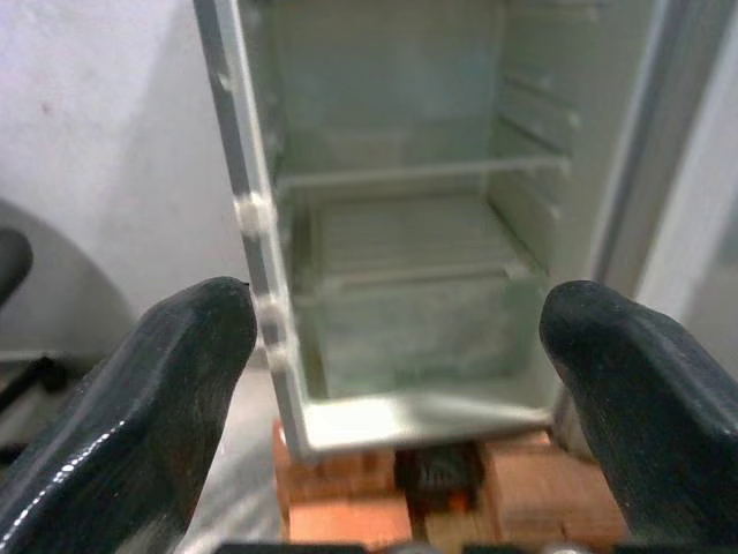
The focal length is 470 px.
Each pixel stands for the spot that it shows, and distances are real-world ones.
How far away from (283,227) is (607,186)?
1.285 ft

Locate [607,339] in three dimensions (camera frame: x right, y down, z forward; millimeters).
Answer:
(41, 11, 80)

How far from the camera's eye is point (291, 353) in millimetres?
603

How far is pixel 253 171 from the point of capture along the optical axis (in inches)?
18.52

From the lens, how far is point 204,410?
79 millimetres

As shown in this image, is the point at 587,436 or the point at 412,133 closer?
the point at 587,436

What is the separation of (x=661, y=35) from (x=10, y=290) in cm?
99.7

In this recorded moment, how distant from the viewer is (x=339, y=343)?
28.21 inches

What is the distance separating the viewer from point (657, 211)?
48.8 centimetres

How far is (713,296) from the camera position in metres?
0.447

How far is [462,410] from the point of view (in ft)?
2.489

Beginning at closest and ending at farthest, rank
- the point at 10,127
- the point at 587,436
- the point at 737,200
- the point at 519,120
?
the point at 587,436 < the point at 737,200 < the point at 519,120 < the point at 10,127

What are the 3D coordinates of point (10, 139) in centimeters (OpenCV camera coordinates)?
(-67.3, -26.0, 86.4)

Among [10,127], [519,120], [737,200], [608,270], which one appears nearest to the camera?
[737,200]

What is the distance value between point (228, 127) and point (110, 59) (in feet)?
1.767

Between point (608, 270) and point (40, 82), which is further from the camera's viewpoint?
point (40, 82)

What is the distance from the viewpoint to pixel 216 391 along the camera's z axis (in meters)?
0.085

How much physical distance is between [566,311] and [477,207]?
0.762 meters

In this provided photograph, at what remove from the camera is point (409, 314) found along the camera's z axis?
2.314ft

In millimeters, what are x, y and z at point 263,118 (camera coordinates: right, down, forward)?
(-115, -171, 497)

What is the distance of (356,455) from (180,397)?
740 millimetres

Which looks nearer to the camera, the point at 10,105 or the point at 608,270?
the point at 608,270

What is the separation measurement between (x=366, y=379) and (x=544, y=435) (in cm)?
30.9
